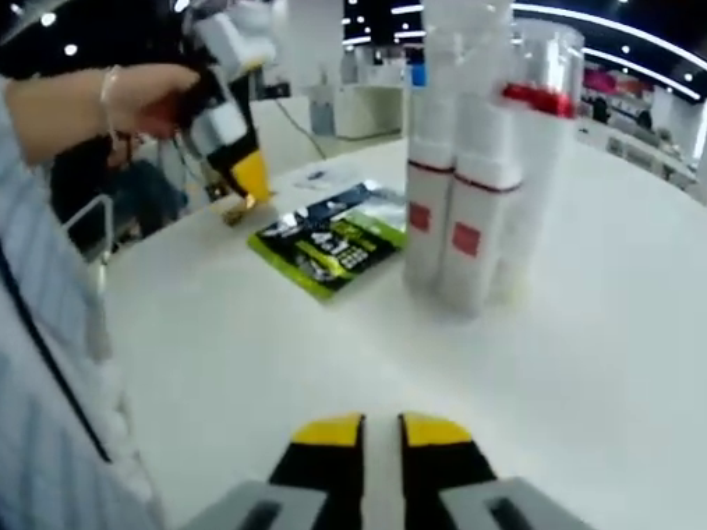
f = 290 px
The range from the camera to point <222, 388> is 0.14 m.
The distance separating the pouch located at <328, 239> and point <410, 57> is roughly 4.66 m.
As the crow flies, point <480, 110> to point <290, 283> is 0.16 m.
